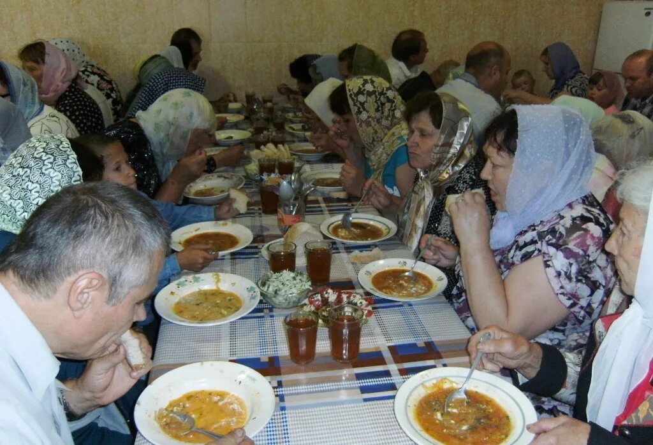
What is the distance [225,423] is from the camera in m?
1.29

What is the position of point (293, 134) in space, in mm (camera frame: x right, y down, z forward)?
(-316, -831, 4852)

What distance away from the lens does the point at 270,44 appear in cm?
670

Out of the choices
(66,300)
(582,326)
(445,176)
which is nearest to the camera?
(66,300)

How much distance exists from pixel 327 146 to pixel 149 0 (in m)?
3.79

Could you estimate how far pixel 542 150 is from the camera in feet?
6.00

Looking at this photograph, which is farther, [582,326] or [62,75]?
[62,75]

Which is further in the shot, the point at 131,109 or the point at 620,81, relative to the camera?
the point at 620,81

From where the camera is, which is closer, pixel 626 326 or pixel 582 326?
pixel 626 326

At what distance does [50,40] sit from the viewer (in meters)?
5.85

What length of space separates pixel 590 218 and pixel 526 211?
8.4 inches

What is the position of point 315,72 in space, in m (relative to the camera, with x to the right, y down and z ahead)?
(-0.12, -1.70, 5.80)

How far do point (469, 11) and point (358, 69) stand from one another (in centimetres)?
273

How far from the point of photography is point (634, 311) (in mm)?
1376

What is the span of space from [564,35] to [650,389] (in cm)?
701

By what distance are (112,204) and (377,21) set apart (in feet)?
20.7

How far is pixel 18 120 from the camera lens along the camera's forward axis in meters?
2.91

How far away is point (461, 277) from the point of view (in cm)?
210

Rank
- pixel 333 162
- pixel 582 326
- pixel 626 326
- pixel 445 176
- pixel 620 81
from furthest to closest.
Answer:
pixel 620 81 > pixel 333 162 > pixel 445 176 > pixel 582 326 > pixel 626 326

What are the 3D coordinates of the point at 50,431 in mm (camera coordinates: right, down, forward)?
(-577, 439, 1075)

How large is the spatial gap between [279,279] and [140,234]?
2.49 ft

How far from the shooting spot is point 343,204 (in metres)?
2.95

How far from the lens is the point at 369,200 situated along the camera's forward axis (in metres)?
2.96
